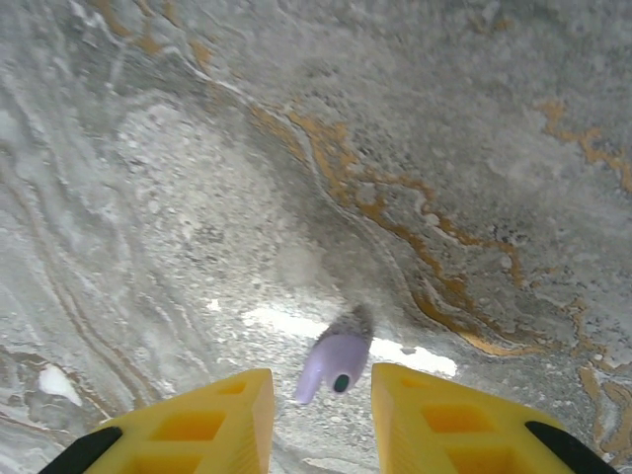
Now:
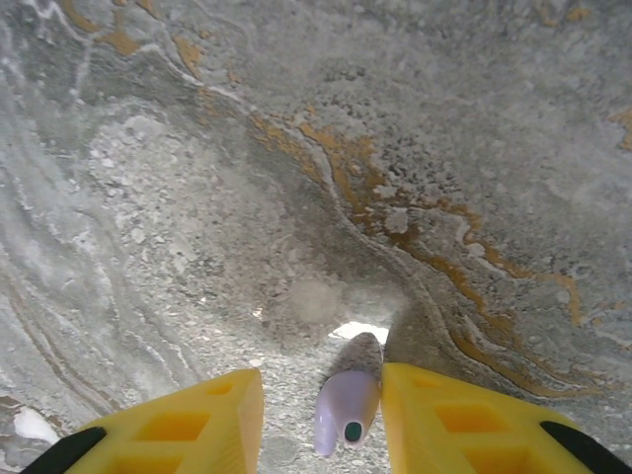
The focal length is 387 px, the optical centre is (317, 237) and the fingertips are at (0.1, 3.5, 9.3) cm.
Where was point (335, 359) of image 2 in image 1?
[316, 319]
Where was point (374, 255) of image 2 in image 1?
[348, 224]
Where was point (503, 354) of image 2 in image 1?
[458, 314]
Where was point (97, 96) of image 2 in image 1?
[127, 88]
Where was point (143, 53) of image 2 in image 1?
[165, 54]
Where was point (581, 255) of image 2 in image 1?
[518, 224]
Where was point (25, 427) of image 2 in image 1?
[48, 383]
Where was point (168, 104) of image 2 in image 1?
[183, 95]
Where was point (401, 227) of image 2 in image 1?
[369, 200]
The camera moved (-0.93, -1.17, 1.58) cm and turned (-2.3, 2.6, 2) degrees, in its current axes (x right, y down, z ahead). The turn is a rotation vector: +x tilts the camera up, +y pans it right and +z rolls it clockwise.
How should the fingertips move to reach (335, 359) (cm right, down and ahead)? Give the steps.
Match in image 1: (316, 319)
Lens distortion: small
With the camera's turn undone = (316, 319) rotated by (2.3, -2.6, -2) degrees = (301, 303)
Shift in y = 303 - 359 = -56 px
Pixels from centre = 303 - 237 = 66 px
Depth = (focal length × move down - pixels from centre × move ahead) / shift = (387 × (-1.17) - 66 × 1.58) / (-56) = (-452.79 - 104.28) / (-56) = -557.07 / (-56) = 9.9 cm
Right of the camera = (x - centre x) × depth / focal length = (335 - 317) × 9.9 / 387 = 0.5 cm
Down from the camera = (y - centre y) × depth / focal length = (359 - 237) × 9.9 / 387 = 3.1 cm
From the fingertips = (right, down, depth) - fingertips = (0.5, 3.1, 9.9) - (0.1, 3.5, 9.3) = (0.4, -0.4, 0.6) cm
Would the fingertips close on that exact spot? maybe
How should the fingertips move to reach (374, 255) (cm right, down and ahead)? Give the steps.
Match in image 1: (348, 224)
Lens distortion: small
With the camera's turn undone = (348, 224) rotated by (2.3, -2.6, -2) degrees = (330, 208)
Shift in y = 208 - 255 = -47 px
Pixels from centre = 208 - 237 = -29 px
Depth = (focal length × move down - pixels from centre × move ahead) / shift = (387 × (-1.17) - (-29) × 1.58) / (-47) = (-452.79 - (-45.82)) / (-47) = -406.97 / (-47) = 8.7 cm
Right of the camera = (x - centre x) × depth / focal length = (374 - 317) × 8.7 / 387 = 1.3 cm
Down from the camera = (y - centre y) × depth / focal length = (255 - 237) × 8.7 / 387 = 0.4 cm
From the fingertips = (right, down, depth) - fingertips = (1.3, 0.4, 8.7) - (0.1, 3.5, 9.3) = (1.2, -3.1, -0.6) cm
Would the fingertips close on that exact spot? no
